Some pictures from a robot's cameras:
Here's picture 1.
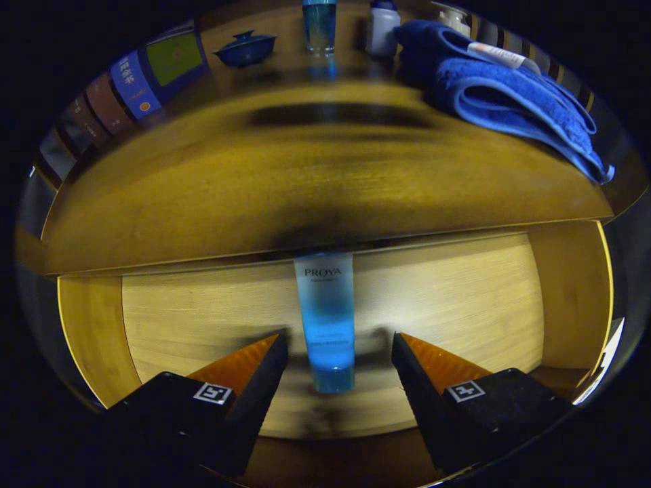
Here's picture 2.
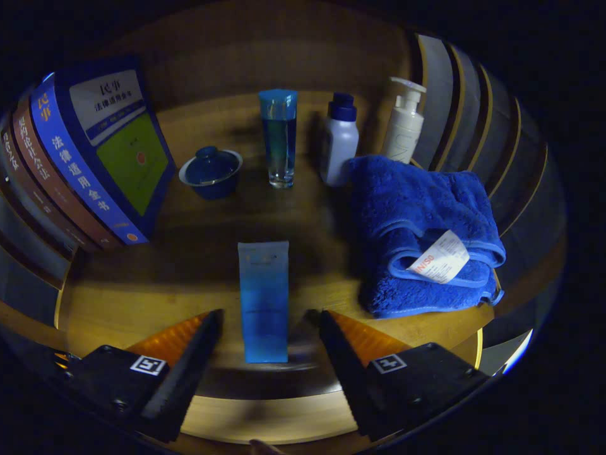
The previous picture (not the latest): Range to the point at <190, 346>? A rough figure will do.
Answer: Depth: 14 centimetres.
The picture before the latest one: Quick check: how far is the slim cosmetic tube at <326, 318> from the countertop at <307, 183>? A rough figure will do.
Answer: The distance is about 8 centimetres.
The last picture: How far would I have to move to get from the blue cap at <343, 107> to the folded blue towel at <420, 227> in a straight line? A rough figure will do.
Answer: Approximately 15 centimetres.
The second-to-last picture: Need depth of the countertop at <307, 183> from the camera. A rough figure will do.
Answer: About 7 centimetres.
